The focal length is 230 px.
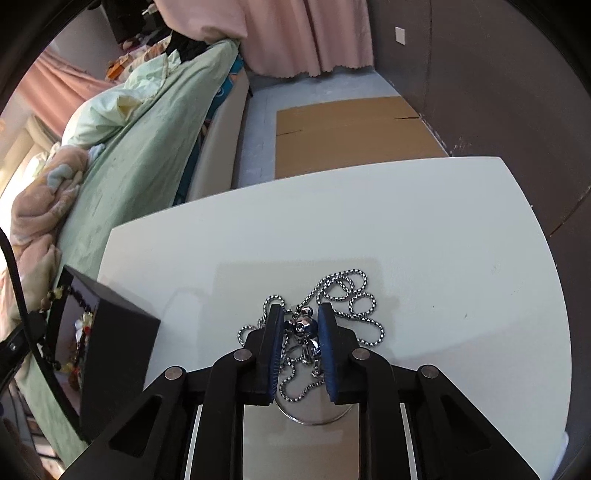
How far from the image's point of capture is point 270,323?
0.320 feet

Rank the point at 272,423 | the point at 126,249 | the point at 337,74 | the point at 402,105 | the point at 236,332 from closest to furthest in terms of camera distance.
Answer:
the point at 272,423
the point at 236,332
the point at 126,249
the point at 402,105
the point at 337,74

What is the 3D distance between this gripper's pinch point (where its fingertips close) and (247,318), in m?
0.03

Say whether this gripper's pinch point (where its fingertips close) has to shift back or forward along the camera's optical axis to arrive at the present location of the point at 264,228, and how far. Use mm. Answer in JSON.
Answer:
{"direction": "forward", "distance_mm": 30}

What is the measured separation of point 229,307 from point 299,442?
95 mm

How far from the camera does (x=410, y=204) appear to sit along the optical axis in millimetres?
141

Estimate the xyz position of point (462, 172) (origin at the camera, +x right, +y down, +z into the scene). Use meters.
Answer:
(0.132, -0.066, 0.140)

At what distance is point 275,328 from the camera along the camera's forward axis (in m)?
0.09

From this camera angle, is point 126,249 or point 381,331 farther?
point 126,249

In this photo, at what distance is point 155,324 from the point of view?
14.1 centimetres

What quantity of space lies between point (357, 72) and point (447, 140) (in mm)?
901

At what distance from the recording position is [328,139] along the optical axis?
83.1 cm

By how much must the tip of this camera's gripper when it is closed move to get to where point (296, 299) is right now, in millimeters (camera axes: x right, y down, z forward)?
(-2, -10, 4)

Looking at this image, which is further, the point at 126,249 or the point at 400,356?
the point at 126,249

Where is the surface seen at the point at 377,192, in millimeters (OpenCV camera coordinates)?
(56, -43, 151)

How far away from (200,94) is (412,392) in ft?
2.45

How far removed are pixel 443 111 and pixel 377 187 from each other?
82.0cm

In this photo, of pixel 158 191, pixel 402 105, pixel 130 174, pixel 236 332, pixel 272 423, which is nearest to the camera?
pixel 272 423

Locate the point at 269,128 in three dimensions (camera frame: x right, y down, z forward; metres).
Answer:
(-0.138, -0.591, 0.954)

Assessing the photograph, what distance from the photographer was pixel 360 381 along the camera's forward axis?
67 mm

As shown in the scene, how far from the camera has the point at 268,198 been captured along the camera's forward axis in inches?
6.73

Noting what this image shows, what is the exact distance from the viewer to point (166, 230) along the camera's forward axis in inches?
7.26

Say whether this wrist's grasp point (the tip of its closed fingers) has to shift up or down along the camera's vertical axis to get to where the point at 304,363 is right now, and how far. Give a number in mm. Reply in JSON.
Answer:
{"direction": "down", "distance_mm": 24}

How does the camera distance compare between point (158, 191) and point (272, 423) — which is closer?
point (272, 423)

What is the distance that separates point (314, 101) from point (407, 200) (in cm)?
114.5

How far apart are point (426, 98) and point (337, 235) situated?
976 millimetres

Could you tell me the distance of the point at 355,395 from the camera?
6.3 cm
